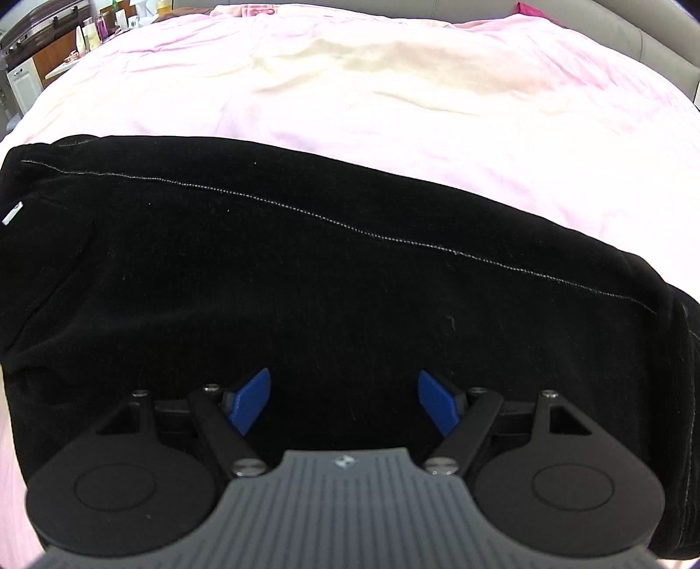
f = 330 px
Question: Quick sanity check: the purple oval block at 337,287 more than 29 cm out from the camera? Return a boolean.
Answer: purple oval block not found

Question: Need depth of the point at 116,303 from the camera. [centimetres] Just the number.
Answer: 20.3

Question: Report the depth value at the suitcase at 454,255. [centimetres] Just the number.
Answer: suitcase not found

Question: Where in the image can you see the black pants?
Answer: 332,272

